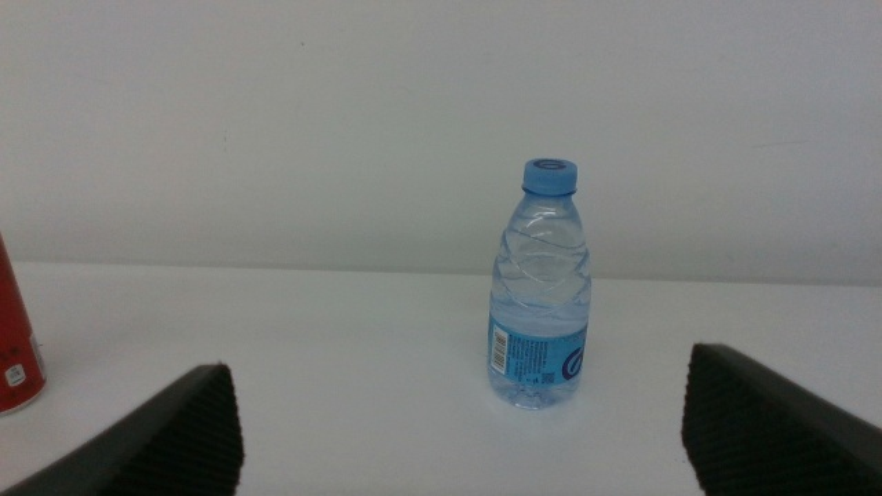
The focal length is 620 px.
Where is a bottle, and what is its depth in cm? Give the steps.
Position in the image: (540, 294)
Endpoints: (532, 408), (550, 158)
Span in the image = √((550 − 532)² + (408 − 158)²) = 251 px
Actual span ≈ 16.1 cm
Distance from the camera = focal length × actual span / span in the image = 620 × 16.1 / 251 = 39.8 cm
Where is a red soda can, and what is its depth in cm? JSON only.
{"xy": [22, 378], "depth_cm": 41.6}
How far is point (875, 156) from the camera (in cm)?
60.5
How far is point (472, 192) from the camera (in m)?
0.635
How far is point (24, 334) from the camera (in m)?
0.416
